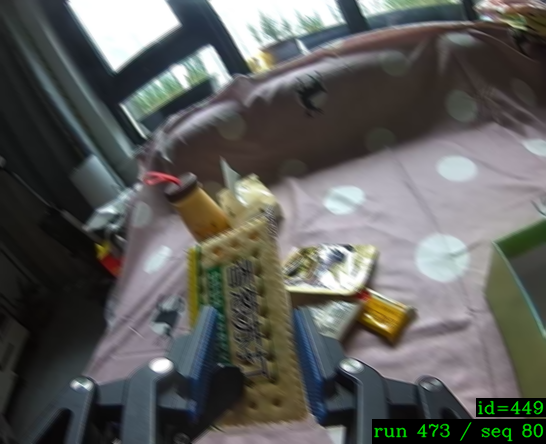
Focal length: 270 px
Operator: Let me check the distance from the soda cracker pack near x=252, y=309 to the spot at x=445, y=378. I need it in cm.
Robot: Around 19.8 centimeters.
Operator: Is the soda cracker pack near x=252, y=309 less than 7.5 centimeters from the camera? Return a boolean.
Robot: False
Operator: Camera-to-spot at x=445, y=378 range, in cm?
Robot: Around 17.6 centimeters.
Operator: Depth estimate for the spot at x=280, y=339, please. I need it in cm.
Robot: Around 10.8 centimeters.
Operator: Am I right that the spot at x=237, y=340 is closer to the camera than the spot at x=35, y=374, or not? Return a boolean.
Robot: True
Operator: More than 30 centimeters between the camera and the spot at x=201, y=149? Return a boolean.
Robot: True
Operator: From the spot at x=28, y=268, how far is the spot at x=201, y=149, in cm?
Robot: Around 212.3 centimeters.
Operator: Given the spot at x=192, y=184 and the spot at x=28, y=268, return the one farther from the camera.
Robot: The spot at x=28, y=268.
